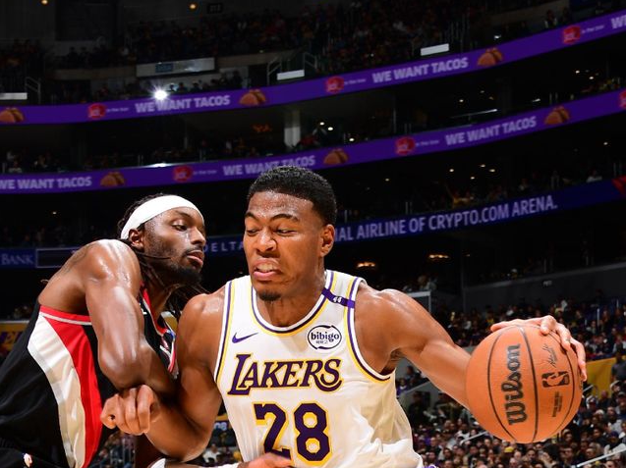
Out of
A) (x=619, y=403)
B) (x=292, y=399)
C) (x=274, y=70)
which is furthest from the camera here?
(x=274, y=70)

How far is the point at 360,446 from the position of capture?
12.9 feet

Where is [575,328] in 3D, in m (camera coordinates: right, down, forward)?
(6.21, 2.23, 25.00)

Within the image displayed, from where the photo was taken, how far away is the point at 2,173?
3644 cm

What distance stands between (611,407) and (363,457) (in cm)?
1471

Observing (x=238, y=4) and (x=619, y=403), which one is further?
(x=238, y=4)

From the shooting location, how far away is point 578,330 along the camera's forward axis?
24.8m

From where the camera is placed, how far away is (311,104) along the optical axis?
3608 cm

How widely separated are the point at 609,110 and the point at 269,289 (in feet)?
87.3

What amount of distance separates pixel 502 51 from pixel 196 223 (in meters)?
27.9

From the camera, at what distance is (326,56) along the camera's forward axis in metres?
35.9

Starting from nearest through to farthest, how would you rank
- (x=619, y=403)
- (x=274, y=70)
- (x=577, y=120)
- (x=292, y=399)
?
1. (x=292, y=399)
2. (x=619, y=403)
3. (x=577, y=120)
4. (x=274, y=70)

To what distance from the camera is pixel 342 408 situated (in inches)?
154

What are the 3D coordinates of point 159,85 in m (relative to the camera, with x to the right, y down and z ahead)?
(-5.57, -5.39, 38.60)

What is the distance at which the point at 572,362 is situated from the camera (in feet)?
12.4

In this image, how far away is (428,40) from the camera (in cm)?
3369

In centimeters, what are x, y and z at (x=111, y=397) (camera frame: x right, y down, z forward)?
(-71, 58, 376)

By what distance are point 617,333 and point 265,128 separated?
18526 millimetres

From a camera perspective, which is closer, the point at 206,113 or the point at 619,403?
the point at 619,403

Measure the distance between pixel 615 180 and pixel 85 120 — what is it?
1807cm

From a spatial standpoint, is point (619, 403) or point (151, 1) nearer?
point (619, 403)

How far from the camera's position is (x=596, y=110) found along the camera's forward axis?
2931cm

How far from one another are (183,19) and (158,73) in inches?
144
